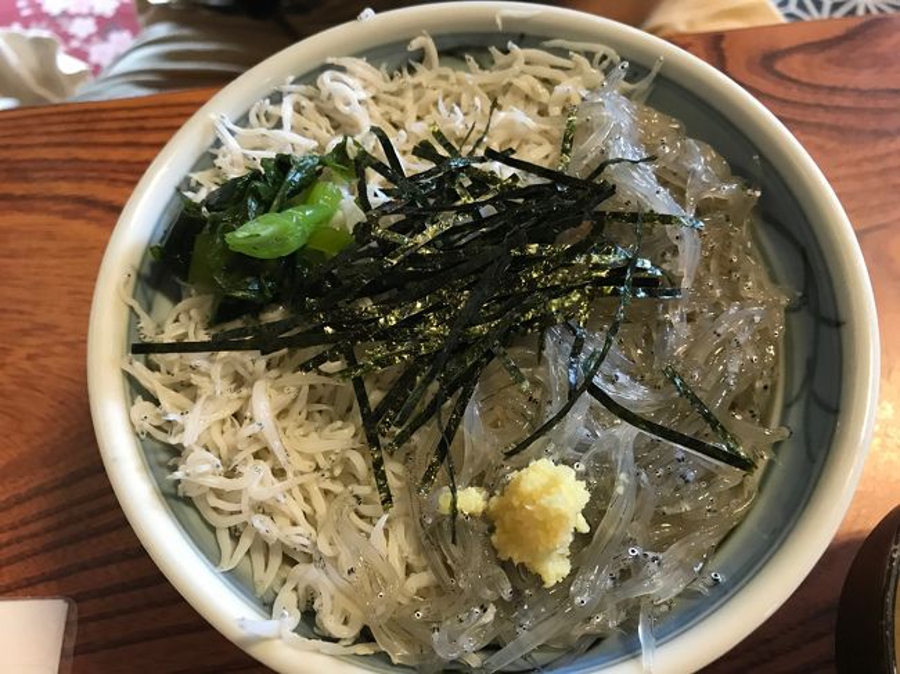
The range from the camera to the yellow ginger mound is 28 centimeters.
